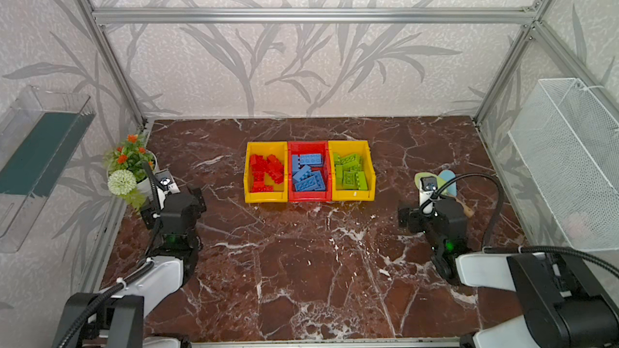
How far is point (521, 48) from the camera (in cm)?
102.1
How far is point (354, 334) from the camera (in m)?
0.81
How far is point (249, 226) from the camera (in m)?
0.97
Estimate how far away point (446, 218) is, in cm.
72.2
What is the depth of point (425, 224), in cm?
82.3
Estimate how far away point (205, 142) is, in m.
1.17
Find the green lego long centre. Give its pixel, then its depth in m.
(346, 178), 1.044 m
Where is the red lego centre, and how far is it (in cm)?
(260, 166), 104.0 cm
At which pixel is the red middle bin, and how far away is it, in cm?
(296, 148), 111.2 cm
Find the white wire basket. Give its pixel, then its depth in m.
(608, 194), 0.626 m
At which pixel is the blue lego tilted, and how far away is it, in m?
(306, 179), 1.036 m
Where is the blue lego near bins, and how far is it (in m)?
(304, 159), 1.079 m
